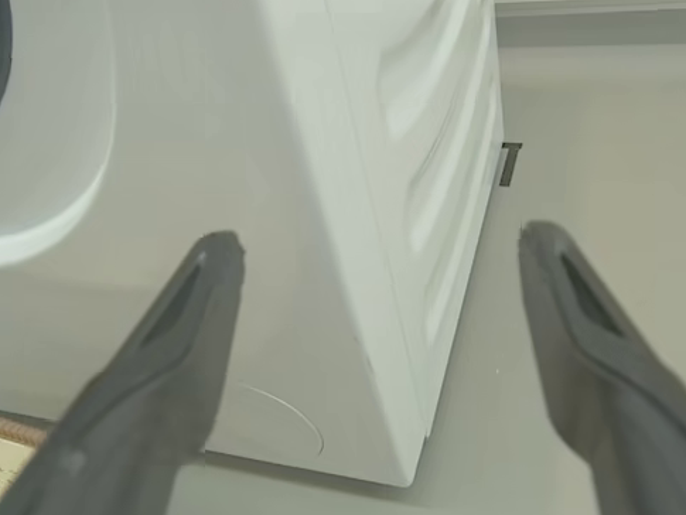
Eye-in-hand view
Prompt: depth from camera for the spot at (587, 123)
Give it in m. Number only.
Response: 0.793

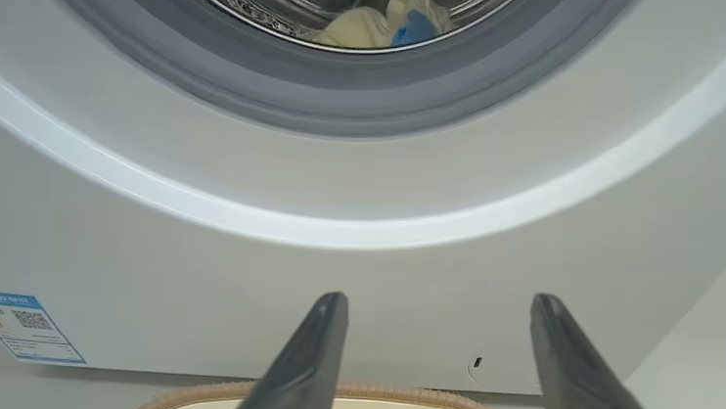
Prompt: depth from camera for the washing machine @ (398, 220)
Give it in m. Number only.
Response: 0.329

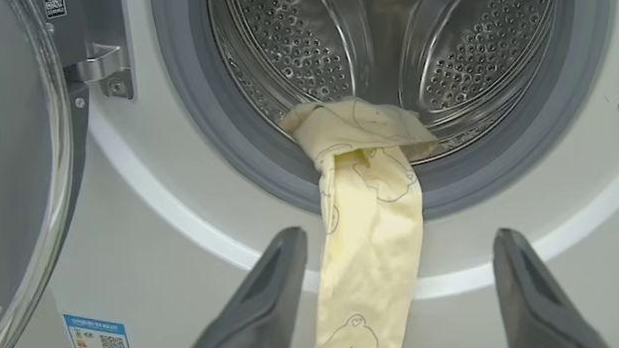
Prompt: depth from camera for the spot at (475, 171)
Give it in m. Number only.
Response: 0.398

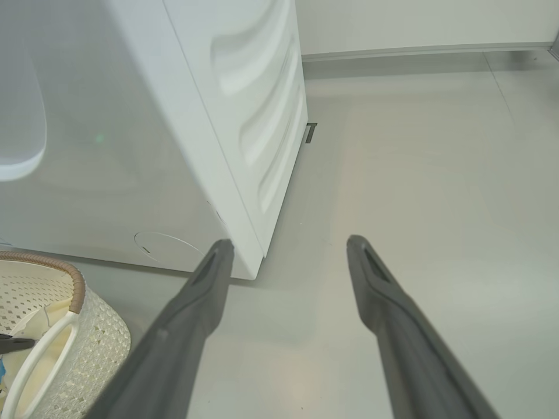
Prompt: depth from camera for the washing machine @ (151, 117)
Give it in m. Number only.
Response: 0.217

